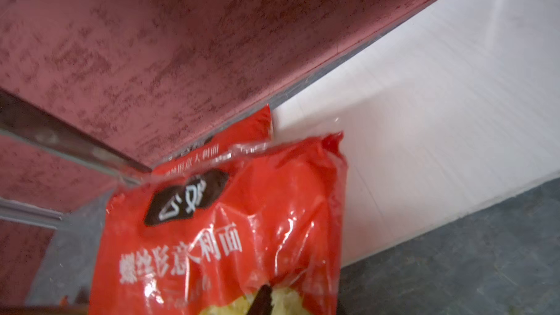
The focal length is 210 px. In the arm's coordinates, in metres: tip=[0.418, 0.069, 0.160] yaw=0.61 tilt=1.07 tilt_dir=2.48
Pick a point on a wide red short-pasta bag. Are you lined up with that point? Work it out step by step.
Wide red short-pasta bag: pixel (223, 229)
Going straight down, the gripper lands at: (359, 302)
Error right in the image ≈ -0.031 m
Error up in the image ≈ 0.030 m
Image right, in the arm's axes = (cos(yaw), sin(yaw)) = (cos(0.61), sin(0.61)) = (0.820, 0.573)
Image up, in the arm's axes = (-sin(yaw), cos(yaw)) = (-0.573, 0.820)
Move = error right × image right + error up × image up = -0.031 × (0.820, 0.573) + 0.030 × (-0.573, 0.820) = (-0.043, 0.007) m
Goal = tip + move = (0.418, 0.069) + (-0.043, 0.007) = (0.375, 0.076) m
Distance to move = √((-0.043)² + 0.007²) = 0.044 m
Lined up (within 0.02 m)? 0.044 ≥ 0.02, so no
